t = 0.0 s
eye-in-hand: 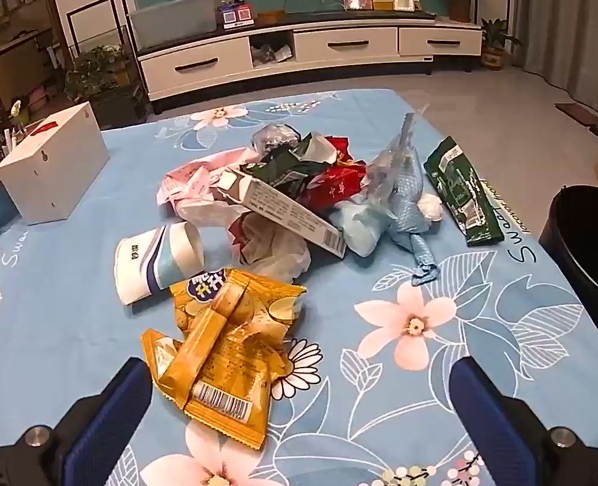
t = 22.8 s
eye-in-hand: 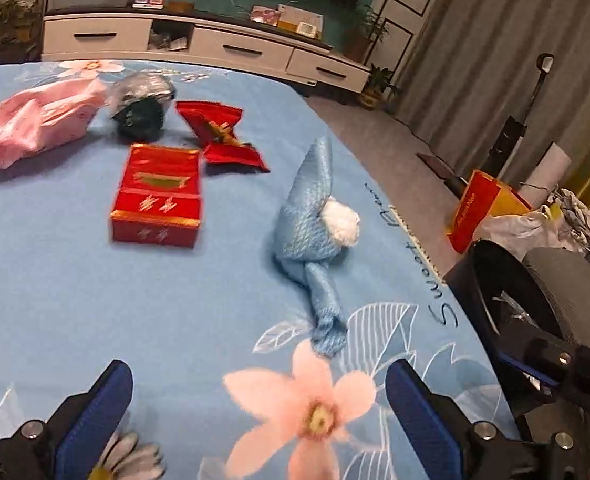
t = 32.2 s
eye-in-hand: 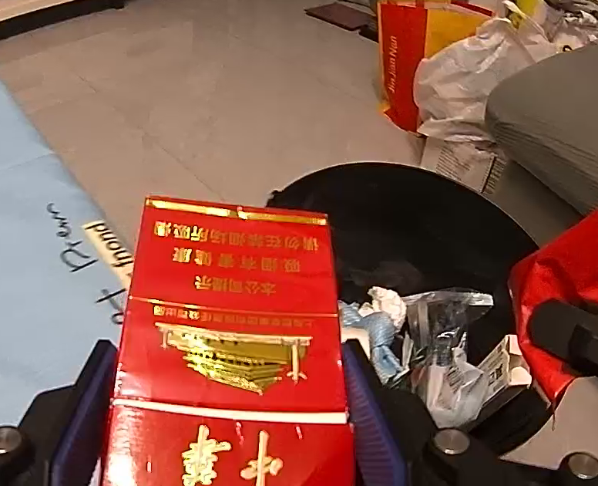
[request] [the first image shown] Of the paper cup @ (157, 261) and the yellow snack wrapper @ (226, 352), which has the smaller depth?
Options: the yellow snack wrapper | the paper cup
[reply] the yellow snack wrapper
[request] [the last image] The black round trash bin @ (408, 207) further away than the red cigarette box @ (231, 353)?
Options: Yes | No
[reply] Yes
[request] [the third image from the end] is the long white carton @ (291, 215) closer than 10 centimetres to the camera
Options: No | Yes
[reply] No
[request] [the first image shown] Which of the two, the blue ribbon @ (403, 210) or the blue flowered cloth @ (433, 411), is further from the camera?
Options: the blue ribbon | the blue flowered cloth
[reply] the blue ribbon
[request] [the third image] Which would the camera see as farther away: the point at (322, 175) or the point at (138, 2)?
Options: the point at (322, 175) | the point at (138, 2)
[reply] the point at (138, 2)
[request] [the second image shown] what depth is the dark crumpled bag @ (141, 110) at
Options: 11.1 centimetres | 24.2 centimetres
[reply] 24.2 centimetres
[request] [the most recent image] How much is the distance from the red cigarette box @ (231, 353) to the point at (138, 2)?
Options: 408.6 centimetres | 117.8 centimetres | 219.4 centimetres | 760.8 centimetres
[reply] 219.4 centimetres
